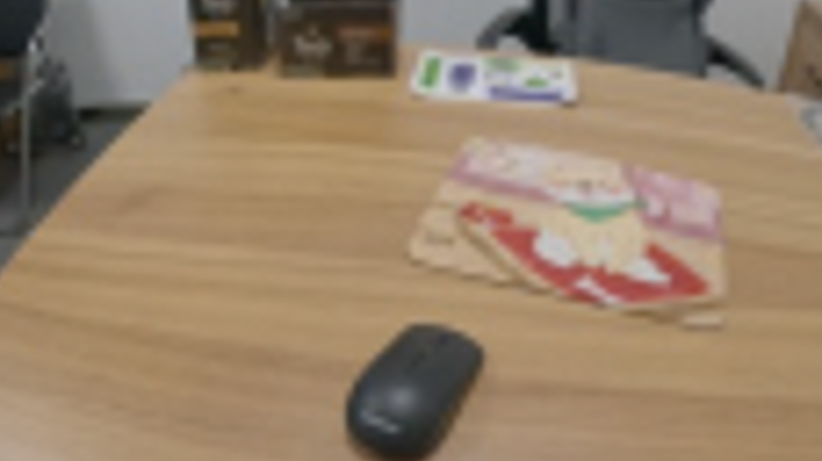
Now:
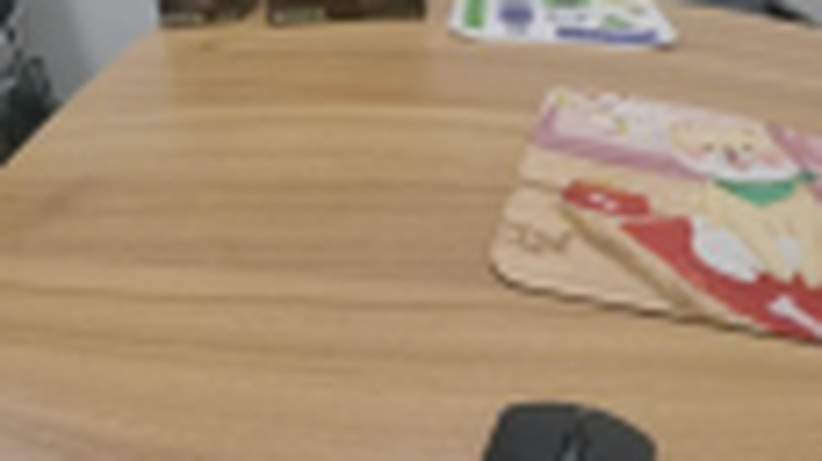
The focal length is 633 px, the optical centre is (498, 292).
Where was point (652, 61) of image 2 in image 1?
[555, 115]
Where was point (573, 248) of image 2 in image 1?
[458, 243]
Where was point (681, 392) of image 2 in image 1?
[504, 324]
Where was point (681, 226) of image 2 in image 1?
[531, 233]
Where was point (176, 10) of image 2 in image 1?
[209, 59]
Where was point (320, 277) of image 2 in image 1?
[308, 254]
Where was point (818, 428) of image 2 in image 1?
[587, 351]
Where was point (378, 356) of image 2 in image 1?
[337, 297]
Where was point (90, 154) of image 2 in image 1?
[154, 169]
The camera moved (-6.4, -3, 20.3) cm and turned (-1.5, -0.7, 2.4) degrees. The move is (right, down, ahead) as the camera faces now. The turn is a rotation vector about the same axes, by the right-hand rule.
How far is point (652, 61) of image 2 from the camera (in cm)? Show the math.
Match in image 1: (555, 115)
Lens distortion: too large to triangulate
Depth by eye ≈ 48.6 cm
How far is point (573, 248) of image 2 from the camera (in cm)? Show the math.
Match in image 1: (458, 243)
Lens distortion: small
Without the rotation = (458, 243) rotated by (1.5, 0.7, -2.4) degrees = (463, 228)
Disparity in x = 463 - 573 = -110 px
Pixels from centre = 463 - 498 = -35 px
Depth = (focal length × move right - pixels from centre × move ahead) / disparity = (633 × (-6.4) - (-35) × 20.3) / (-110) = (-4051.2 - (-710.5)) / (-110) = -3340.7 / (-110) = 30.4 cm
